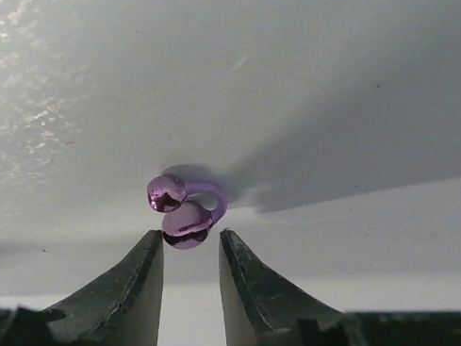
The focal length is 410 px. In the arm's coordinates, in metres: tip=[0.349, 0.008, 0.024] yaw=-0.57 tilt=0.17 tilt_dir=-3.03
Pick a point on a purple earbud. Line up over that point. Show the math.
Purple earbud: pixel (189, 221)
Spot straight below the gripper: (190, 233)
Offset right in the image ≈ -0.001 m
Offset up in the image ≈ 0.012 m
Image right, in the arm's axes = (cos(yaw), sin(yaw)) = (cos(-0.57), sin(-0.57)) = (0.842, -0.540)
Image up, in the arm's axes = (-sin(yaw), cos(yaw)) = (0.540, 0.842)
Move = offset right × image right + offset up × image up = -0.001 × (0.842, -0.540) + 0.012 × (0.540, 0.842) = (0.006, 0.011) m
New position = tip + move = (0.349, 0.008) + (0.006, 0.011) = (0.355, 0.019) m
Length of the move = √(0.006² + 0.011²) = 0.013 m
Lined up to begin with (within 0.02 m)? 0.013 < 0.02, so yes
